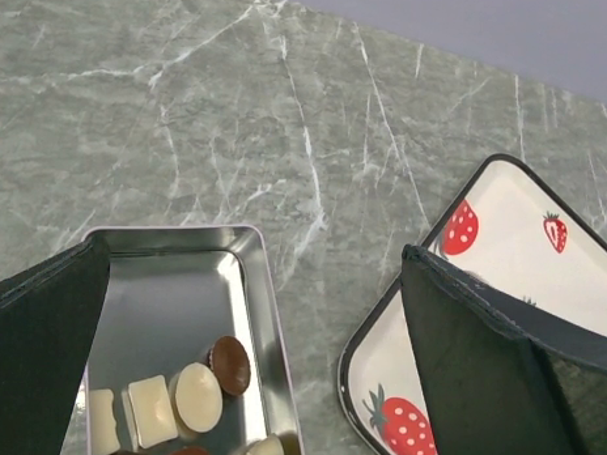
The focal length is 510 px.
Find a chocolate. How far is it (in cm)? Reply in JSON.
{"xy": [229, 365], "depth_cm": 32.3}
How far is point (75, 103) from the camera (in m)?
0.39
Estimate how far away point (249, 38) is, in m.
0.50
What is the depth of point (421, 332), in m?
0.13
